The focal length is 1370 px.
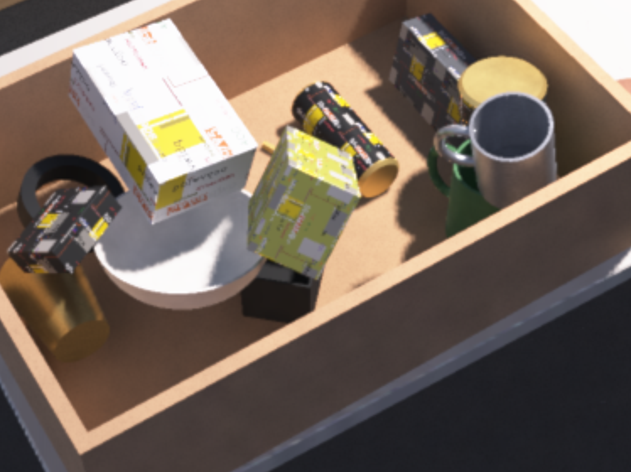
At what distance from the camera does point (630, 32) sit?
1.558 metres

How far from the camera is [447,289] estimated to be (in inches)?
48.07

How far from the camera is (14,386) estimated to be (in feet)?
4.247

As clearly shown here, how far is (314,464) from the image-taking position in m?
2.044

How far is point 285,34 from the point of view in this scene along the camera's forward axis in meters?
1.474

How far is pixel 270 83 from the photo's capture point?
4.966ft

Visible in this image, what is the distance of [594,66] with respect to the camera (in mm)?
1299

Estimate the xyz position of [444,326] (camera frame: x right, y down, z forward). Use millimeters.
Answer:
(119, 84, 1274)

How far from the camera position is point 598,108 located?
1.311 metres

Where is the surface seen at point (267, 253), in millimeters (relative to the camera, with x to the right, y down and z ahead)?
(-41, 15, 1159)

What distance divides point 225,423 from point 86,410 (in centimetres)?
17.6

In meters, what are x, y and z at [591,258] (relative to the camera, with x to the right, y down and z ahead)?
(0.269, 0.022, 1.352)

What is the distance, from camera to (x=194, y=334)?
1324 mm
